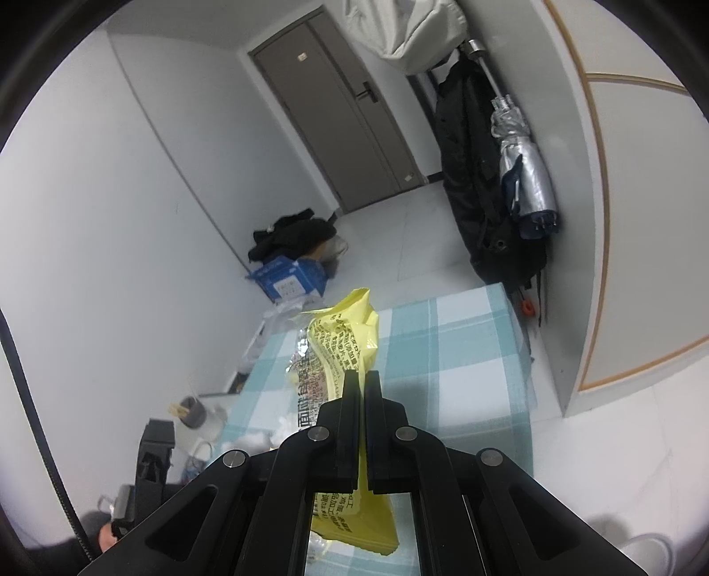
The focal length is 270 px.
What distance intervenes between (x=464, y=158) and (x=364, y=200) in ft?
7.587

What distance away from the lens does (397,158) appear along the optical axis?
7.150 ft

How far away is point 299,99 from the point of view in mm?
1913

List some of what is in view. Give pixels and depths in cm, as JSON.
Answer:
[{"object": "glossy yellow packet", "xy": [340, 350], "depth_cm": 13.5}]

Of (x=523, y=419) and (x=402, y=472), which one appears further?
(x=523, y=419)

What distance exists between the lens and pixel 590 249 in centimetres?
26.0

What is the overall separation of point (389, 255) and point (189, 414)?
1271mm

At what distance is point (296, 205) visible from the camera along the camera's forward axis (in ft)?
6.734

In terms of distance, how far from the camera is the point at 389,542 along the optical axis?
9.1cm

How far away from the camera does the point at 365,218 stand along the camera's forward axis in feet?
7.291

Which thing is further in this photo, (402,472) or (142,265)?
(142,265)

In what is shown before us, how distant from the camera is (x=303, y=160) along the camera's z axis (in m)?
2.277

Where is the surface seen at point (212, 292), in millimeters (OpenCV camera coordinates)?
(-719, -74, 1188)

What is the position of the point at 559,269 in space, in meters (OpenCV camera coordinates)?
(0.369, -0.071, 0.407)

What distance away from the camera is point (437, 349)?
33.2cm

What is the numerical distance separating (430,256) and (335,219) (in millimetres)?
1522

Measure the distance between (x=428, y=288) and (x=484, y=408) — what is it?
3.079ft
